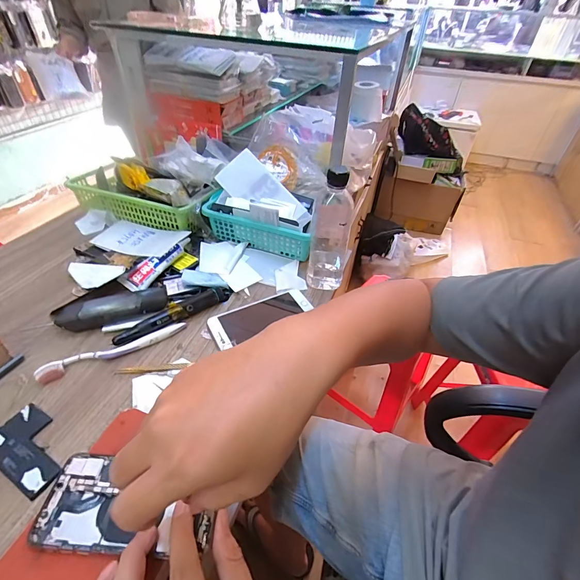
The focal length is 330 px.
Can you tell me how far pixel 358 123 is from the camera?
3.505ft

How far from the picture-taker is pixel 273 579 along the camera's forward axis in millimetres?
796

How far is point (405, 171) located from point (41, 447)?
1.80 metres

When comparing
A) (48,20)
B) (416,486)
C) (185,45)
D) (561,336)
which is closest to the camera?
(561,336)

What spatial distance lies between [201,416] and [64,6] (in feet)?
6.27

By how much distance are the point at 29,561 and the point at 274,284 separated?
0.40m

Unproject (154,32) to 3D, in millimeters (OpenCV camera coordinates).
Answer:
(-239, -455, 579)

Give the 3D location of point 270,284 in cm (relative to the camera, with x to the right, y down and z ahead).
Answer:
(-3.3, -1.0, 54.4)

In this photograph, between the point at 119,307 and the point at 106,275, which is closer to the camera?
the point at 119,307

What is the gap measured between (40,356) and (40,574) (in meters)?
0.26

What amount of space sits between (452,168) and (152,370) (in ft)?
6.43

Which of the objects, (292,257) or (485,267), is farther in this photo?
(485,267)

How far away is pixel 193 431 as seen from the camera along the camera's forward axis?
0.583 ft

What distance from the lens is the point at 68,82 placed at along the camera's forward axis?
1186 mm

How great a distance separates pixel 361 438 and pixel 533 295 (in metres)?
0.35

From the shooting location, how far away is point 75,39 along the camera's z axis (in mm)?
1384

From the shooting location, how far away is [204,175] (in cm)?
62.5

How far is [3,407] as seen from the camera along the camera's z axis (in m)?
0.37

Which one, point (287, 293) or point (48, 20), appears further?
point (48, 20)

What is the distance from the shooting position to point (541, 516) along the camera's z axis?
272 millimetres

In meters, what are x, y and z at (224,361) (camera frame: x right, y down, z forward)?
(-0.041, 0.045, 0.206)

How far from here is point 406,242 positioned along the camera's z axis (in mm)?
1581

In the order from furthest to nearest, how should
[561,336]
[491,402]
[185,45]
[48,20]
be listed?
[48,20] → [185,45] → [491,402] → [561,336]
